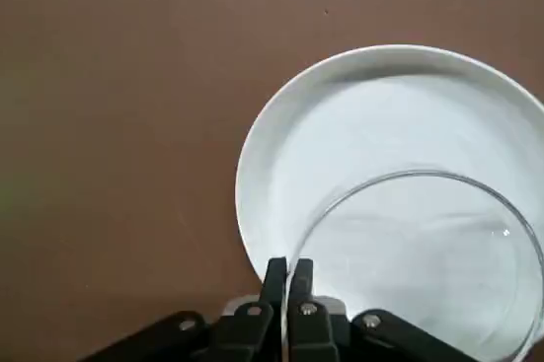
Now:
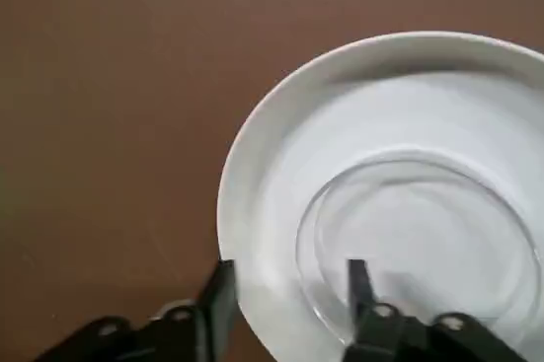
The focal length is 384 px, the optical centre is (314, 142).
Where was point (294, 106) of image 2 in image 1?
[293, 102]
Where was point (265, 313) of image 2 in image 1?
hidden
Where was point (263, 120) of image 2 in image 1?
[267, 114]
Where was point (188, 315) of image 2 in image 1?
on the gripper
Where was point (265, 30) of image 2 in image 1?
[269, 40]
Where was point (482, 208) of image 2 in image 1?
[444, 185]
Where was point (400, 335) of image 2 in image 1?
on the gripper
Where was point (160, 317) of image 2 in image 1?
on the gripper
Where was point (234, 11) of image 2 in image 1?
[244, 25]
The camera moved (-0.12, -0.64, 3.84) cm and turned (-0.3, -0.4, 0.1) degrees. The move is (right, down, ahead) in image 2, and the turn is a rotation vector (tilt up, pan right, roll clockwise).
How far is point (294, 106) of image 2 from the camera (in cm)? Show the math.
Match in image 1: (293, 102)
Lens distortion: small
Without the rotation = (293, 102) rotated by (0.3, 0.4, -0.1) degrees = (296, 100)
Disparity in y = 100 - 106 = -6 px, too small to triangulate
Depth ~ 16.9 cm
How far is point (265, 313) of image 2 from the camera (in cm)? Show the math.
Match in image 1: hidden, so can't triangulate
Depth ~ 19.4 cm
